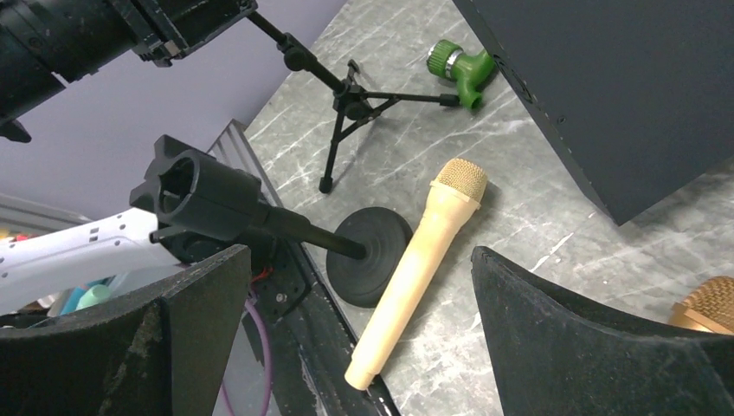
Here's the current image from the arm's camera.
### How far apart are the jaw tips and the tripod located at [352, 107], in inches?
12.0 in

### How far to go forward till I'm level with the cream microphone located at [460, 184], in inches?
5.7 in

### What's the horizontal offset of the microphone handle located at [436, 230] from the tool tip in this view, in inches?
right by 2.4 in

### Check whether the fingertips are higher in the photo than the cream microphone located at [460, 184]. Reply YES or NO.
NO

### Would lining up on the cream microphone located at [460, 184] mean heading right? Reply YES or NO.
YES

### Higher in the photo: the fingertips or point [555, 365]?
the fingertips

